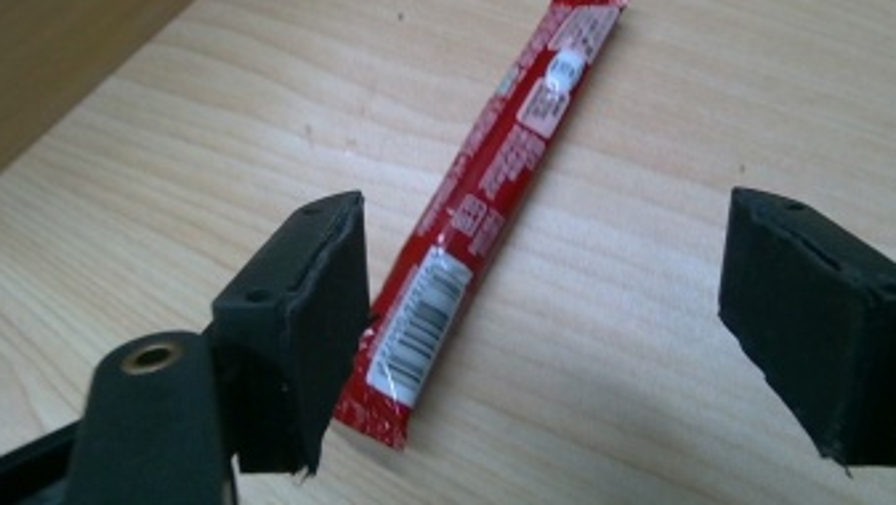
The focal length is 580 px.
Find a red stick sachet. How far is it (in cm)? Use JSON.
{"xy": [493, 195], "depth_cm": 14.6}
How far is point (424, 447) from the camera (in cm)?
12.7
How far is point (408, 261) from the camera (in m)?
0.137
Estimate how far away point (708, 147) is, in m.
0.164
